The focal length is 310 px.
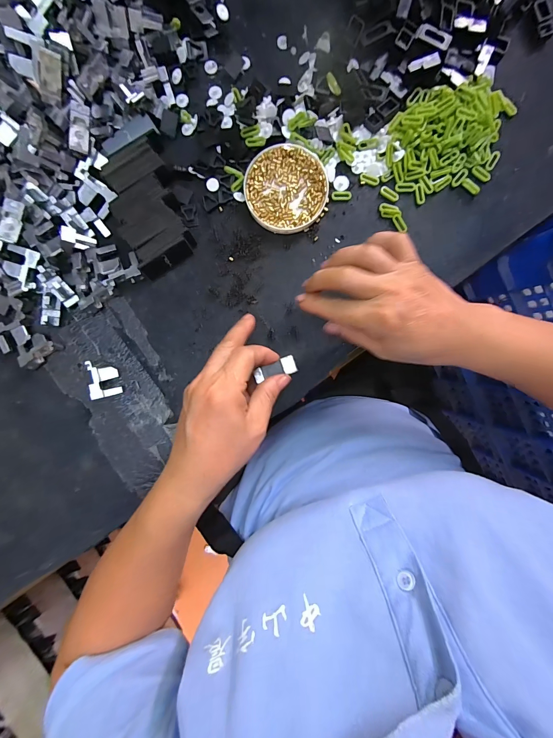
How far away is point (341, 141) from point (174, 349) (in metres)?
0.25

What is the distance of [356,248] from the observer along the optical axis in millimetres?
236

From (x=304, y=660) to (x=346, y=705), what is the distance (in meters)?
0.03

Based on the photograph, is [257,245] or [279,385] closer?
[279,385]

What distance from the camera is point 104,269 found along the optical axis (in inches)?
11.29

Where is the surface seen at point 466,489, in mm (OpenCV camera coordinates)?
(138, 88, 226)

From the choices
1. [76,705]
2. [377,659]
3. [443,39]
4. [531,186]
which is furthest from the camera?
[531,186]

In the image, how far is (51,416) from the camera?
0.970 feet

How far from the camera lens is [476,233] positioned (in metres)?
0.30

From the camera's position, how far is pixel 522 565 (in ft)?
0.59

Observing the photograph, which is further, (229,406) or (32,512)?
(32,512)

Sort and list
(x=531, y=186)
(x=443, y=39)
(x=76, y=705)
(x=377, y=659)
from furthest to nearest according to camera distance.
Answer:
(x=531, y=186) > (x=443, y=39) > (x=76, y=705) > (x=377, y=659)

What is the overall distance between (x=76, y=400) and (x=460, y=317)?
34.6 cm

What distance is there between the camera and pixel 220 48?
29.4 cm

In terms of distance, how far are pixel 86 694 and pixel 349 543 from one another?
205mm

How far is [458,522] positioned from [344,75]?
380 millimetres

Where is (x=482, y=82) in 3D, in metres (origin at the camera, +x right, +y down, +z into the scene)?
(0.186, -0.260, 0.281)

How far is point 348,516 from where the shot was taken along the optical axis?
0.23 meters

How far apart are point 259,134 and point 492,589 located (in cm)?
38.2

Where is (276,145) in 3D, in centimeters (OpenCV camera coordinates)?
(0.0, -20.5, 28.5)

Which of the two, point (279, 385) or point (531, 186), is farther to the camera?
point (531, 186)

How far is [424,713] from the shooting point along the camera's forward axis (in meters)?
0.13

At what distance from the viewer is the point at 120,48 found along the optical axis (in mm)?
274
